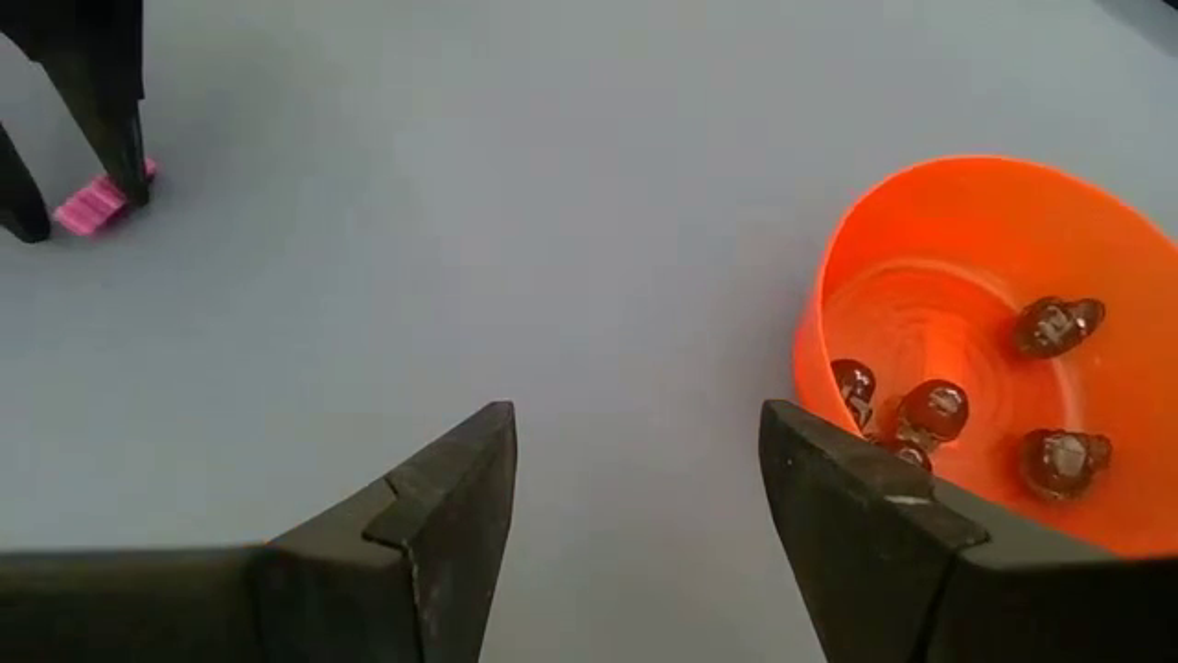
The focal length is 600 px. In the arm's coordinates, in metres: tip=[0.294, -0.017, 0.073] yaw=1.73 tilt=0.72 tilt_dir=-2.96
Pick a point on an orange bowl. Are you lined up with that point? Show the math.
Orange bowl: pixel (976, 314)
Where the gripper would land if lowered vertically: (624, 483)
Error right in the picture ≈ 0.124 m
Error up in the picture ≈ 0.057 m
Picture right, in the arm's axes = (cos(yaw), sin(yaw)) = (cos(1.73), sin(1.73)) = (-0.159, 0.987)
Picture up, in the arm's axes = (-sin(yaw), cos(yaw)) = (-0.987, -0.159)
Move = error right × picture right + error up × picture up = 0.124 × (-0.159, 0.987) + 0.057 × (-0.987, -0.159) = (-0.076, 0.113) m
Target = tip + move = (0.294, -0.017) + (-0.076, 0.113) = (0.218, 0.096) m
Distance to move = √((-0.076)² + 0.113²) = 0.136 m
Lined up (within 0.02 m)? 0.136 ≥ 0.02, so no
